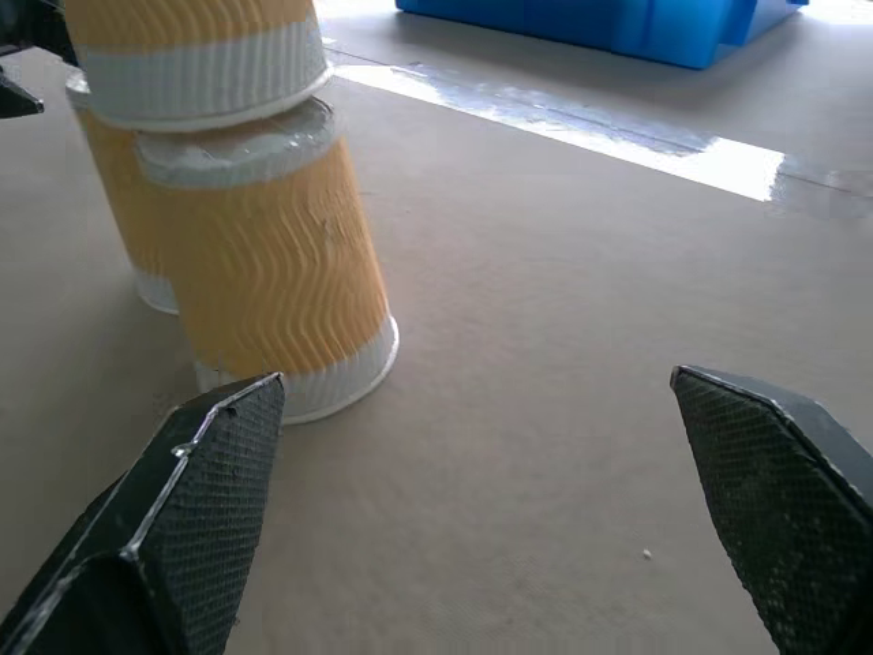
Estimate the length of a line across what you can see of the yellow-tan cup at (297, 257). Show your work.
Physical size ≈ 5.8 cm
Endpoints: (176, 290), (370, 239)
Apparent size = sqrt((370 - 176)^2 + (290 - 239)^2) = 201 px
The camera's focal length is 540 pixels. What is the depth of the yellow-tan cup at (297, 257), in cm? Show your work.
Depth = focal length * physical size / apparent size = 540 * 5.8 / 201 = 15.6 cm
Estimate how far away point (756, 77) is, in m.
0.36
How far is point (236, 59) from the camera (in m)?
0.12
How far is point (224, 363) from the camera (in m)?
0.16
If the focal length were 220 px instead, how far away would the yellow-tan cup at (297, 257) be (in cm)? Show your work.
Depth = focal length * physical size / apparent size = 220 * 5.8 / 201 = 6.3 cm
